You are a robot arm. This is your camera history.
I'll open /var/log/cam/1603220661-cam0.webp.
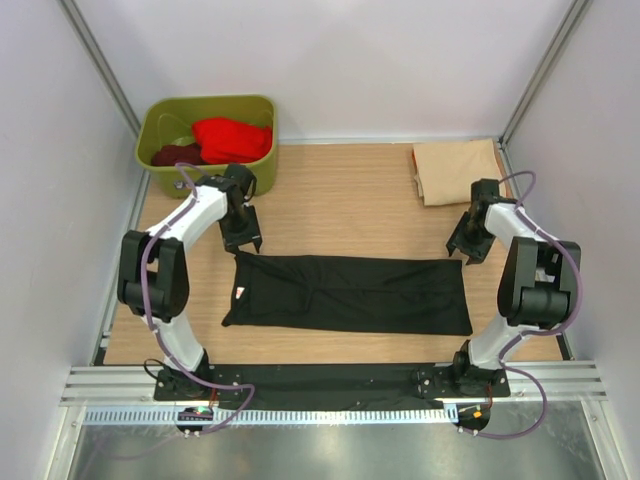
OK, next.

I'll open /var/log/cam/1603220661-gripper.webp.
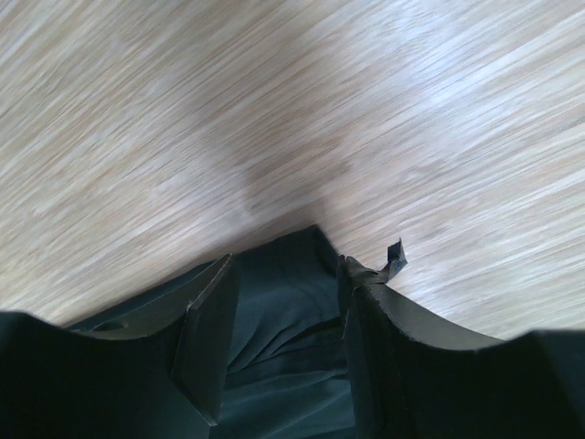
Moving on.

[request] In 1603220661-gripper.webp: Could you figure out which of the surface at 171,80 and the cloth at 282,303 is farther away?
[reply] The cloth at 282,303
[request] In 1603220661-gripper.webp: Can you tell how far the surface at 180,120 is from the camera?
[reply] 5.4 inches
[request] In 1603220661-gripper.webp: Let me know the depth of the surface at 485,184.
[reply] 6.0 inches
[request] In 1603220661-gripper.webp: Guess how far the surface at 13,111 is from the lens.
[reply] 5.4 inches
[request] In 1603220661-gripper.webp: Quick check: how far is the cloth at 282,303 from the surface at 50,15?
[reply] 6.0 inches
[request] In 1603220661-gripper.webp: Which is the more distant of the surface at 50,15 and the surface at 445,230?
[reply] The surface at 445,230
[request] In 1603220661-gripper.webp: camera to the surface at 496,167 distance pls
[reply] 5.8 inches
